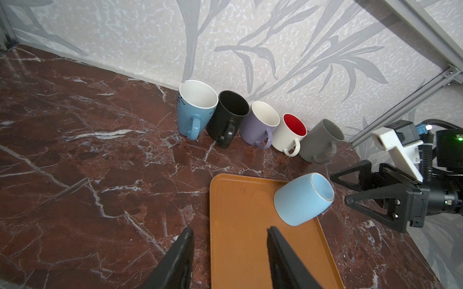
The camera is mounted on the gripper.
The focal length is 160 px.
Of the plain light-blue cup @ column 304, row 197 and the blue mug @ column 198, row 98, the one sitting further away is the blue mug.
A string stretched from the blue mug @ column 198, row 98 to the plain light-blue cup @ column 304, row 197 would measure 29.9 cm.
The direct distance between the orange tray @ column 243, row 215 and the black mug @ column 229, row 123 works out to 18.1 cm.
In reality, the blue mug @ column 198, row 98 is 7.1 cm wide.
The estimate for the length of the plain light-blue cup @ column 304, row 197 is 12.2 cm.
